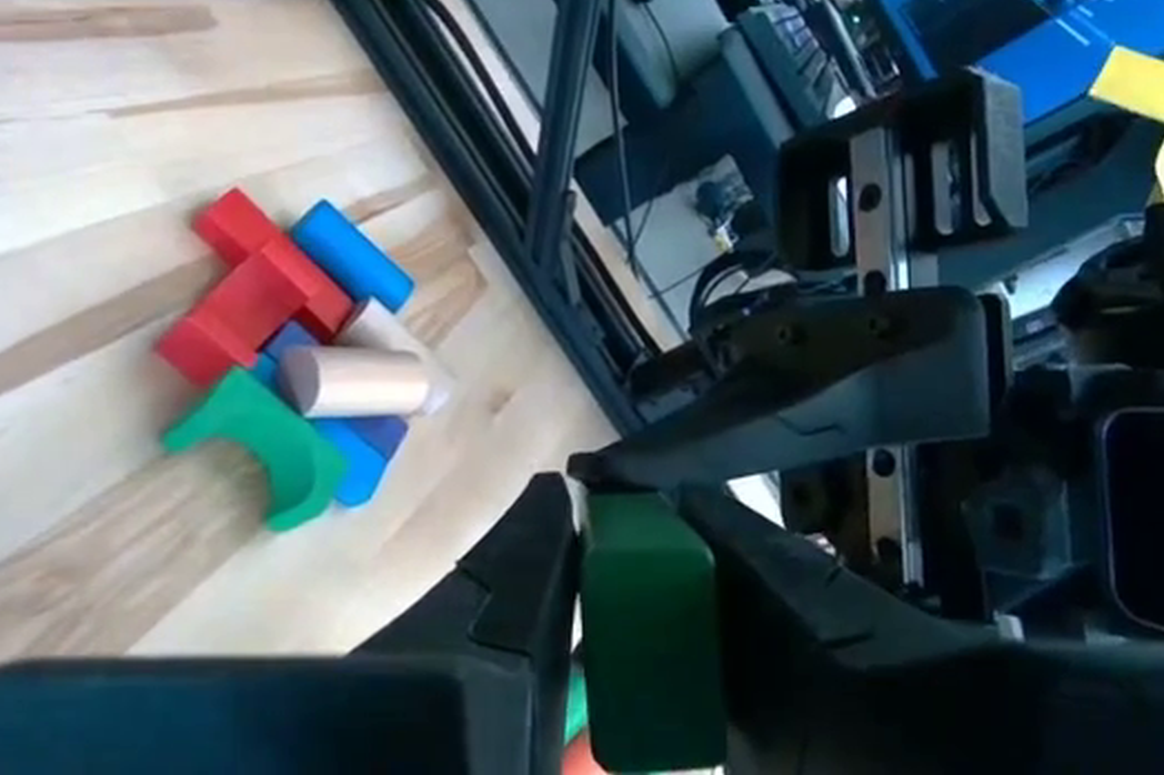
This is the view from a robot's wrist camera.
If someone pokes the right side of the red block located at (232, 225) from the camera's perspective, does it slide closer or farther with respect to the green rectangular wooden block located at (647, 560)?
farther
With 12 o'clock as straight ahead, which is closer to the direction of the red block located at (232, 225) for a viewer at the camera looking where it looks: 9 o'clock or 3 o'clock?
9 o'clock
